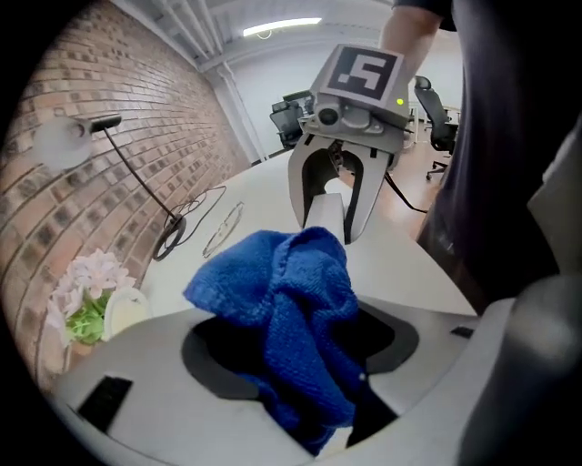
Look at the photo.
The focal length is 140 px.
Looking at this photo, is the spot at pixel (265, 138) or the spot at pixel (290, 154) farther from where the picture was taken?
spot at pixel (265, 138)
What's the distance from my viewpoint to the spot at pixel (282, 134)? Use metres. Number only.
2.24
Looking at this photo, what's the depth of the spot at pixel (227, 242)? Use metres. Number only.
0.24
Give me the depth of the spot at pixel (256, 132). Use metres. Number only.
2.75
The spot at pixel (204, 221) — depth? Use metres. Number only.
0.33
